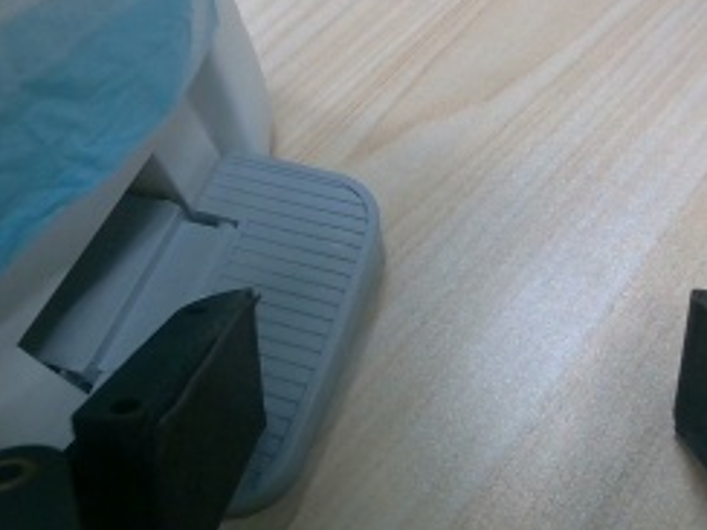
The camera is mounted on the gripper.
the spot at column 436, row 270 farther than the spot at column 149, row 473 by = 6.4 centimetres
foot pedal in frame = yep
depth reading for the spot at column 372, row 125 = 16.0 centimetres
